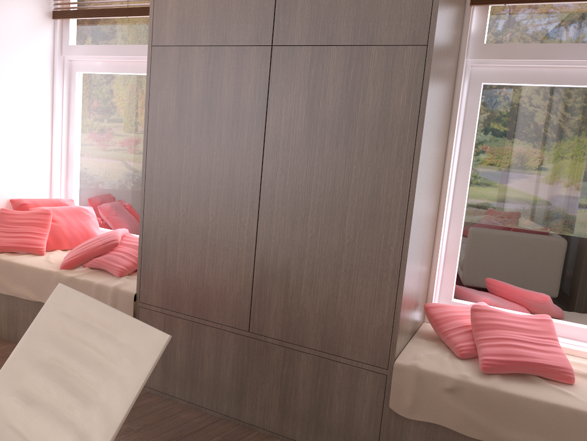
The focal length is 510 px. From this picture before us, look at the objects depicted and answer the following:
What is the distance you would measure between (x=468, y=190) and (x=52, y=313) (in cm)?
201

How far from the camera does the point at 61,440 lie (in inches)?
62.3

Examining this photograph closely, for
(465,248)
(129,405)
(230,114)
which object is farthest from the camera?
(465,248)

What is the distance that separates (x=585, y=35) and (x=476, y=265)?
118 centimetres

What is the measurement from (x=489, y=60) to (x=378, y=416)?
1739 mm

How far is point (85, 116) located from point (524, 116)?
2.95 m

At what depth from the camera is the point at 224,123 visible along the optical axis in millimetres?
2378

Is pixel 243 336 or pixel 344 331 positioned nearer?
pixel 344 331

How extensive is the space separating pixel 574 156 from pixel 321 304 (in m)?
1.38

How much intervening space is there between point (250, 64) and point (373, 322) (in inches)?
49.5

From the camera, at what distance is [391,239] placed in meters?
2.08

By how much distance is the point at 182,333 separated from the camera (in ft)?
8.54

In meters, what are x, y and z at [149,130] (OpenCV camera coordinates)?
(-0.73, -0.45, 2.57)

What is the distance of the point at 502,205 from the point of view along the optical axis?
256 centimetres

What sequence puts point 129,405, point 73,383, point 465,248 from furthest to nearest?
point 465,248
point 73,383
point 129,405

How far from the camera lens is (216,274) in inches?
97.5

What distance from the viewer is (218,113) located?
239 centimetres

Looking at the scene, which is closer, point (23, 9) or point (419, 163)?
point (419, 163)

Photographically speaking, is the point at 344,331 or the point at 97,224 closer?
the point at 344,331

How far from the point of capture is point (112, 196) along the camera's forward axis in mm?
3690

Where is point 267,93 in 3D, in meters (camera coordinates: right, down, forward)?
(-0.11, -0.56, 2.27)

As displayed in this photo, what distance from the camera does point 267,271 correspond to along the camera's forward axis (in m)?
2.35

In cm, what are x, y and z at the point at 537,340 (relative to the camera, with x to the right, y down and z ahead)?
(103, 51, 216)
